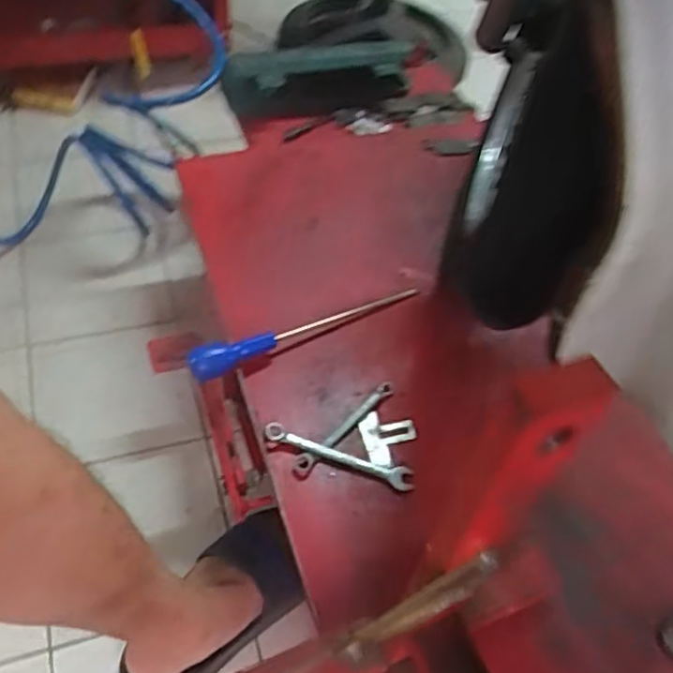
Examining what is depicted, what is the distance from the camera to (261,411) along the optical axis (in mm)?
682

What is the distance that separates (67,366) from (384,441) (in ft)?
1.553

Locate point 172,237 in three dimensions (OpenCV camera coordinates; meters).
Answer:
(-0.242, -0.146, 1.006)

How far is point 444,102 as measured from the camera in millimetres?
991

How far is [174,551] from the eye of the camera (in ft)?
2.520

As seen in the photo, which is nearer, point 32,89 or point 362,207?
point 362,207

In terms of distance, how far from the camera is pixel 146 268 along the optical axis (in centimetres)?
99.9

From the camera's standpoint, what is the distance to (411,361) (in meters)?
0.719

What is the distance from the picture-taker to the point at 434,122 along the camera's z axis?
95.5 cm

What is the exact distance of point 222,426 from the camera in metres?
0.683

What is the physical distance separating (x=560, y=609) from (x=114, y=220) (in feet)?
2.630

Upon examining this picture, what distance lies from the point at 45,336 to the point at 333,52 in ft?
1.794

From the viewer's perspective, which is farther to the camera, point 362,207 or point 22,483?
point 362,207

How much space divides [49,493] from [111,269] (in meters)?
0.631

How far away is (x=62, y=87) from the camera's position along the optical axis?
3.835 feet

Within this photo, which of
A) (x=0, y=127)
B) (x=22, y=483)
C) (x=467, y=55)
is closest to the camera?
(x=22, y=483)

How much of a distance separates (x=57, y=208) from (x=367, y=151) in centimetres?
47.4

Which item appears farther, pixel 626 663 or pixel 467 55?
pixel 467 55

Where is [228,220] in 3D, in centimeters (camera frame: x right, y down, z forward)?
(-13.9, -14.9, 87.5)

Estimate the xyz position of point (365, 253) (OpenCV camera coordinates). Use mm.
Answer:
(35, -101, 831)

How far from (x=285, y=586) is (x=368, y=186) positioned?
0.505 m

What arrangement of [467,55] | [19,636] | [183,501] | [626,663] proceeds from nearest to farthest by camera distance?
1. [626,663]
2. [19,636]
3. [183,501]
4. [467,55]

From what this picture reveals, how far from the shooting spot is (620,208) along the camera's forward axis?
292mm
